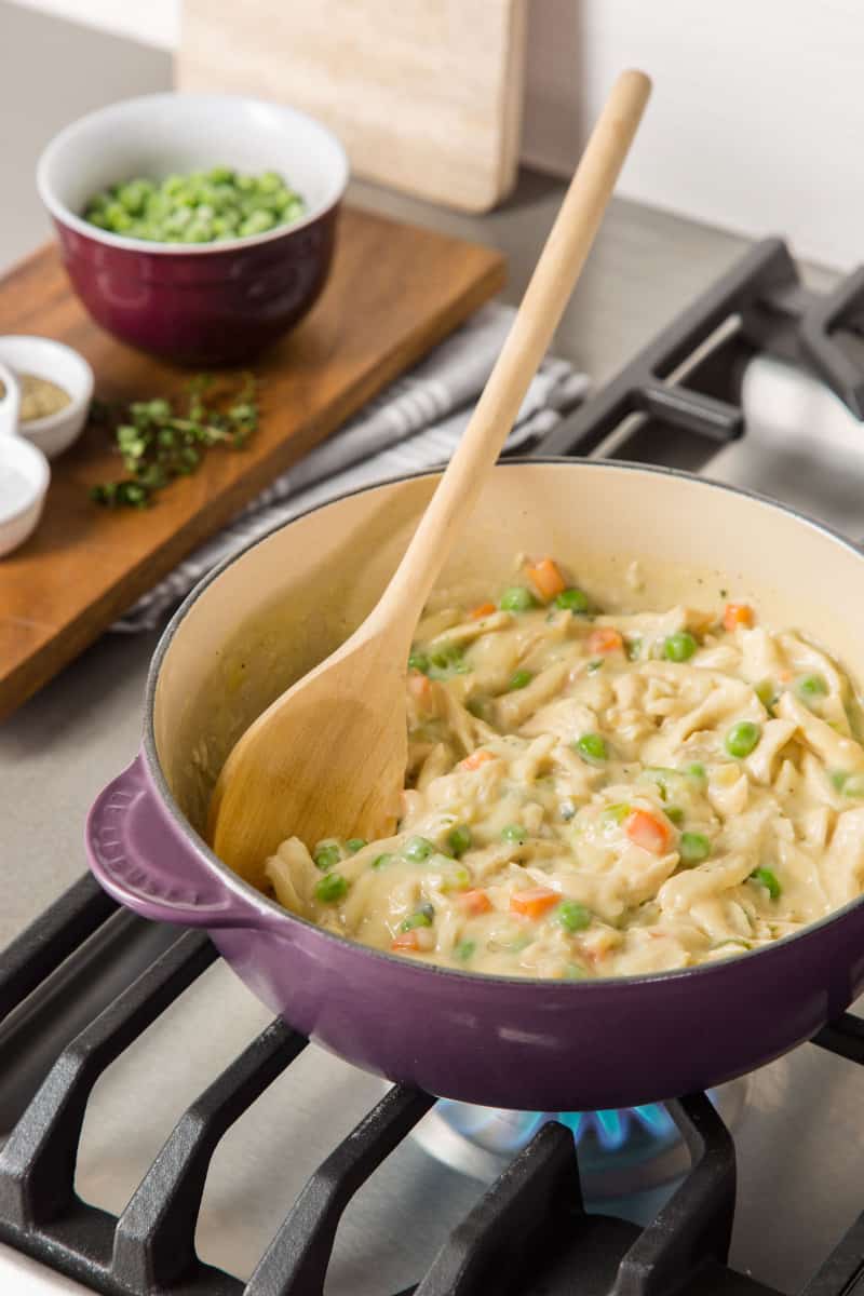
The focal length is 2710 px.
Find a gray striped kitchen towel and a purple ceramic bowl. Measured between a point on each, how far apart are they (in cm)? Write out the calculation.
Gray striped kitchen towel: at (385, 446), depth ≈ 115.2 cm
Purple ceramic bowl: at (194, 274), depth ≈ 110.7 cm
Offset in the image plane ≈ 10.2 cm
Depth offset = 115.2 - 110.7 = 4.5 cm
Distance = √(offset in the image plane² + depth offset²) = √(10.2² + 4.5²) = 11.1 cm
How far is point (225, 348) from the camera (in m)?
1.14
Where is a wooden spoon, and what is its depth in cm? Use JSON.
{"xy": [365, 680], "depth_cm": 90.7}
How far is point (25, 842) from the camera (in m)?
0.97
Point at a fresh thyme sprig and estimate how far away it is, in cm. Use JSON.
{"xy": [174, 434], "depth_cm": 110.9}
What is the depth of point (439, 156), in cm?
128.4
